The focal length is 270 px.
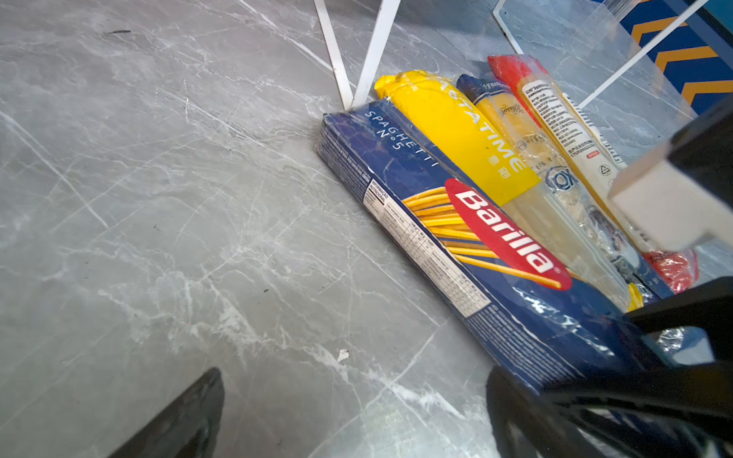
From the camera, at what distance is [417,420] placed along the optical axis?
0.543ft

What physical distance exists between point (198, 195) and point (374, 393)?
16.5cm

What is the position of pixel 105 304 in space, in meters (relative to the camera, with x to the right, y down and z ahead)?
(-0.140, 0.038, 0.142)

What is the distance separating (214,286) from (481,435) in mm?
187

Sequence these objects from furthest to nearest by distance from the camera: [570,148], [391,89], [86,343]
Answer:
[570,148]
[391,89]
[86,343]

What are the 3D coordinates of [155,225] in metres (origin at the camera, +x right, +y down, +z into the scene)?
(-0.131, -0.002, 0.165)

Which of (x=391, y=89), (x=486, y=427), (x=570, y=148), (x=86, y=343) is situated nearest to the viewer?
(x=86, y=343)

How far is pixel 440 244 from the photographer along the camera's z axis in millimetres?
168

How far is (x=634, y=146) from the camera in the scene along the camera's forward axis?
387mm

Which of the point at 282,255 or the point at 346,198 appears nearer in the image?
the point at 282,255

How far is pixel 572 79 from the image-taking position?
1.363 ft

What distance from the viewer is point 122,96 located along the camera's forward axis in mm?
193

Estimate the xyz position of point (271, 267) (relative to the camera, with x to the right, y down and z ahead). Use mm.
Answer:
(-62, 23, 176)

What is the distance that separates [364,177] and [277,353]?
4.76 inches

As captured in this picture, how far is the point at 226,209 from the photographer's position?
0.598 feet

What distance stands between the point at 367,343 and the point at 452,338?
0.06m

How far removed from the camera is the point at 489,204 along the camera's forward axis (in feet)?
0.58

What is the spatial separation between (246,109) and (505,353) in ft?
0.81

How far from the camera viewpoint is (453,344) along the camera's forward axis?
0.629ft

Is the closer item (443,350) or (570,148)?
(443,350)

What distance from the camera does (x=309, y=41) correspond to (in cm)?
27.8

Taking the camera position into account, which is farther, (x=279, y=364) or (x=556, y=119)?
(x=556, y=119)

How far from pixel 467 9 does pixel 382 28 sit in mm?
321
